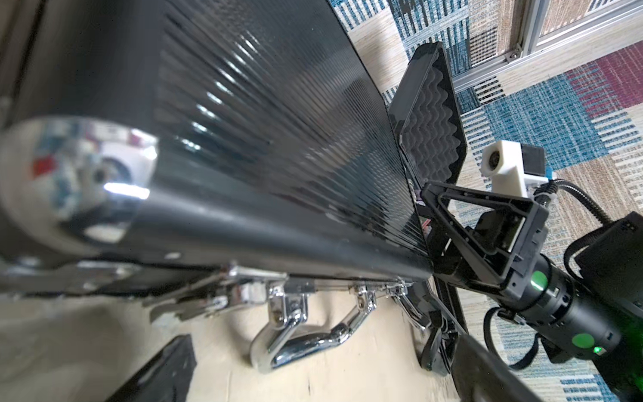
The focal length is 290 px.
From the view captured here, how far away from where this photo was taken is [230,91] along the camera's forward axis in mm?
85

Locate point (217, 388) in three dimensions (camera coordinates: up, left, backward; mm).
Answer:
(-70, 42, -121)

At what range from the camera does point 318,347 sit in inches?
6.93

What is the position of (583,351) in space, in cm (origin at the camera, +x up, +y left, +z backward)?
(-12.0, -22.4, -25.2)

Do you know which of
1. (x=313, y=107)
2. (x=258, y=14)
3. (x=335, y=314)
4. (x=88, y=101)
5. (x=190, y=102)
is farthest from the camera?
(x=335, y=314)

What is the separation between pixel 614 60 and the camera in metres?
0.651

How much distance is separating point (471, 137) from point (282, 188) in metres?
0.830

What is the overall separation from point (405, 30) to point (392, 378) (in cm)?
61.0

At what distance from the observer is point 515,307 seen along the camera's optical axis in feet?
0.866

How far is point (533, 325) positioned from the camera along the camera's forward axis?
0.870 feet

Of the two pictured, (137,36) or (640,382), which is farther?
(640,382)

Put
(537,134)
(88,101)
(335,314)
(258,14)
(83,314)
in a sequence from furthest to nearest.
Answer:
(537,134) > (335,314) > (258,14) > (83,314) > (88,101)

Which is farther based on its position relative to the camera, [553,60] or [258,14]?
[553,60]

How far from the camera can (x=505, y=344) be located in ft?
2.268

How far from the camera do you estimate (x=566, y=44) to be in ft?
2.302

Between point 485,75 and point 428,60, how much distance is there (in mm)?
407

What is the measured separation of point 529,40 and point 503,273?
71.1 cm

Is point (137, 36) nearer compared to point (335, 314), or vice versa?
point (137, 36)

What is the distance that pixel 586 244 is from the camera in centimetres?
28.3

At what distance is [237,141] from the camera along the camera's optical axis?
0.264ft

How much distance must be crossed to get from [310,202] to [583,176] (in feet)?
2.692

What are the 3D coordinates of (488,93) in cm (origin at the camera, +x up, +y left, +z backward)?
(28.0, -46.1, -77.8)

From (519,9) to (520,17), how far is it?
0.028m
